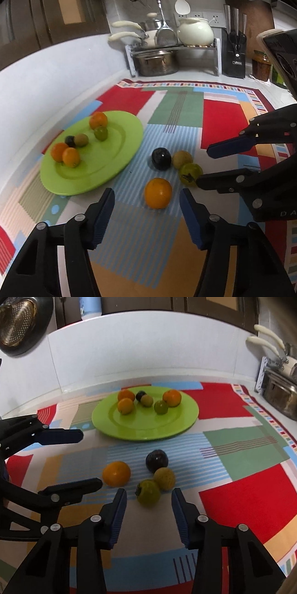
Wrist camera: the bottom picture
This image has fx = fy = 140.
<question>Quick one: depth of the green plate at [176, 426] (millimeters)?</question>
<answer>231</answer>
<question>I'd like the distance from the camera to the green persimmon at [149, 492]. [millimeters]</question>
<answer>140</answer>
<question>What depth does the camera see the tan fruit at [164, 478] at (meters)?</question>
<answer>0.154</answer>
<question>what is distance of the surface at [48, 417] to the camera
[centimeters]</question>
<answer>33.0</answer>
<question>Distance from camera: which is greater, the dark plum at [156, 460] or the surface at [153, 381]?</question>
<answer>surface at [153, 381]</answer>
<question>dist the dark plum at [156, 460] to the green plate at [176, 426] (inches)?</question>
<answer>3.3</answer>
